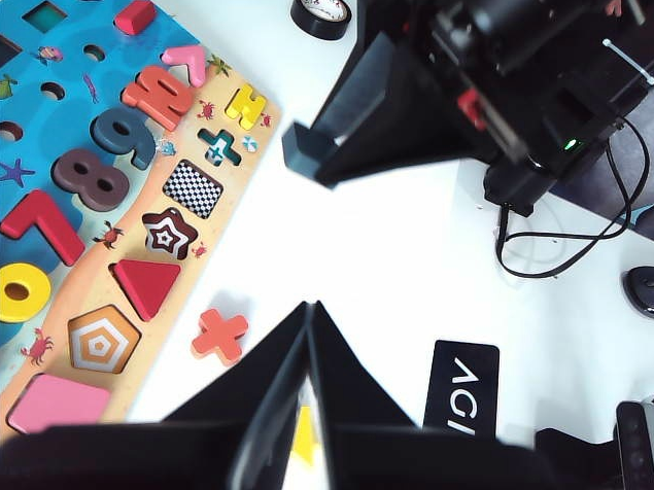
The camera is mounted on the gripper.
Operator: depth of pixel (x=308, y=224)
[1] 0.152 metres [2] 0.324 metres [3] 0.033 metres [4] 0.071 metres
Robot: 2
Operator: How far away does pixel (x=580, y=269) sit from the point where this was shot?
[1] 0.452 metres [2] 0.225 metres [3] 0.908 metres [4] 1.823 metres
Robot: 1
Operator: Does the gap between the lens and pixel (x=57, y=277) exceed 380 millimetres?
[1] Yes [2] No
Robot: 2
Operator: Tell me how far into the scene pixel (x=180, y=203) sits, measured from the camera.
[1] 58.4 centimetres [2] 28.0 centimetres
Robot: 2
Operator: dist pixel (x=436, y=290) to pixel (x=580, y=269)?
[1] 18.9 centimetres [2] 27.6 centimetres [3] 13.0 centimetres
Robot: 1
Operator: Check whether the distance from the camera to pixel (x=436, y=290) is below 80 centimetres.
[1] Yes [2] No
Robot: 1
